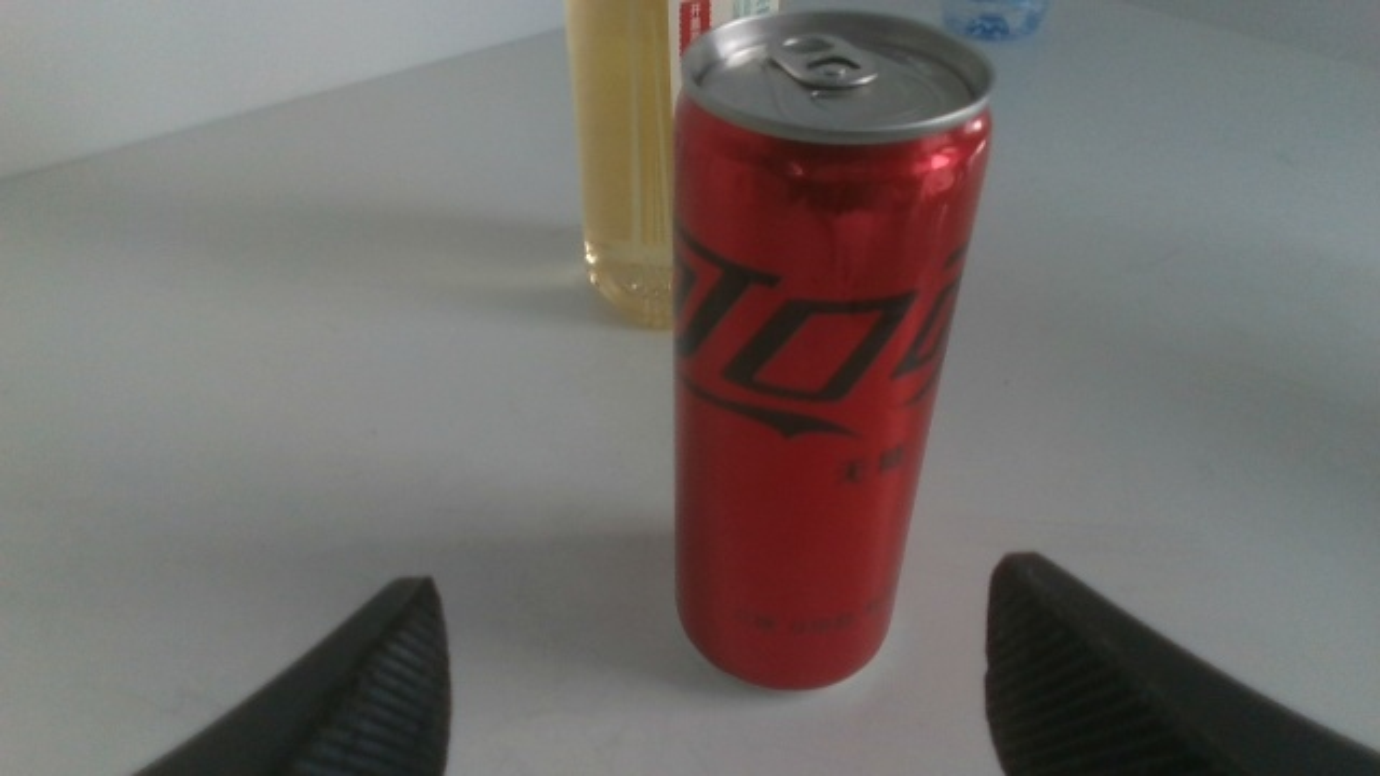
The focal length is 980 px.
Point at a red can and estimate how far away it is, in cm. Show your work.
Position in the image: (831, 348)
Edge pixels: (676, 344), (943, 354)
Span in the image = √((943 - 676)² + (354 - 344)²) = 267 px
Actual span ≈ 5.0 cm
Depth = focal length × actual span / span in the image = 980 × 5.0 / 267 = 18.4 cm
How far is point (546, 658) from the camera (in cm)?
24.6
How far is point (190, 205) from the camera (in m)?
0.448
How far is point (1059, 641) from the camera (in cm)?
9.7
